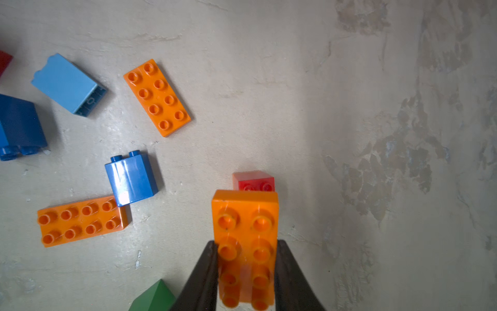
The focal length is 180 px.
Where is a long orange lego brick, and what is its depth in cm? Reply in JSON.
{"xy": [145, 79], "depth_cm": 16.7}
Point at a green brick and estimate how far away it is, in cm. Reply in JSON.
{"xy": [156, 299], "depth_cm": 16.0}
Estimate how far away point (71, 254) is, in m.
0.166
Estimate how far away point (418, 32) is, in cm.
24.3
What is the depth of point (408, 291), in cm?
25.0
